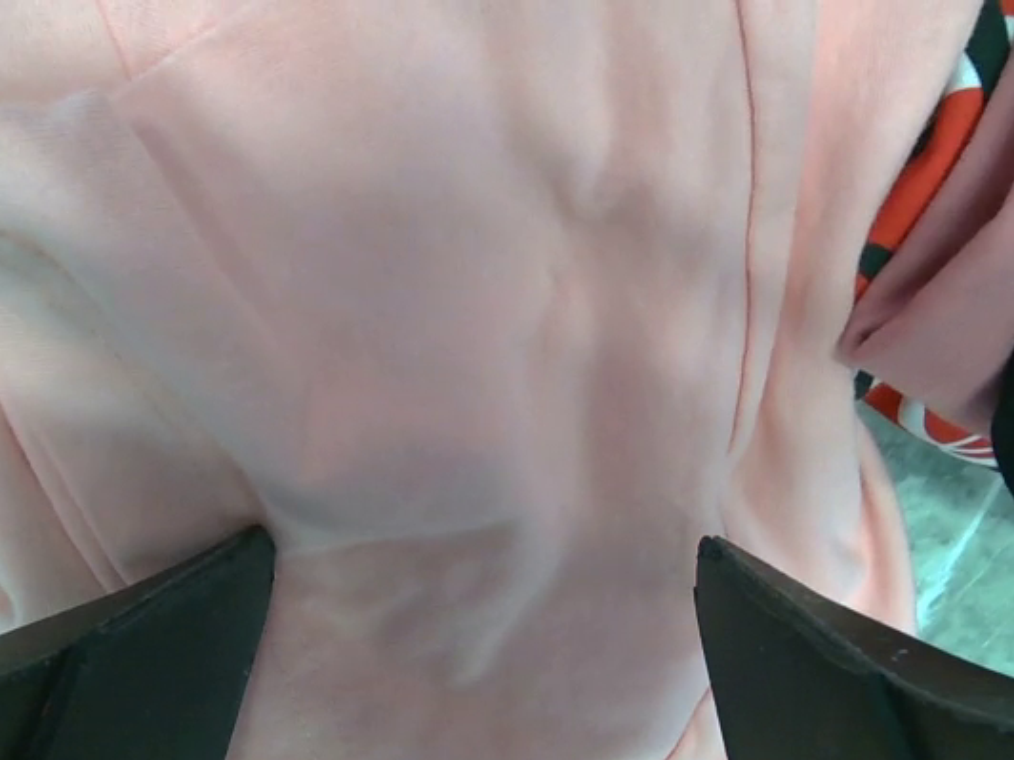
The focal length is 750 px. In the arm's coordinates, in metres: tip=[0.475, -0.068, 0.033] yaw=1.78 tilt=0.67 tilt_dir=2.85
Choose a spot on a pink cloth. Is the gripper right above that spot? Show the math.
Pink cloth: at (445, 290)
Where the gripper would land: (472, 543)
Offset right in the picture ≈ -0.004 m
Offset up in the picture ≈ 0.051 m
Picture right, in the arm's axes = (cos(yaw), sin(yaw)) = (cos(1.78), sin(1.78)) = (-0.208, 0.978)
Picture up, in the arm's axes = (-sin(yaw), cos(yaw)) = (-0.978, -0.208)
Move = offset right × picture right + offset up × picture up = -0.004 × (-0.208, 0.978) + 0.051 × (-0.978, -0.208) = (-0.049, -0.015) m
Goal = tip + move = (0.475, -0.068) + (-0.049, -0.015) = (0.426, -0.083) m
Distance to move = √((-0.049)² + (-0.015)²) = 0.051 m
Lined up (within 0.02 m)? 0.051 ≥ 0.02, so no
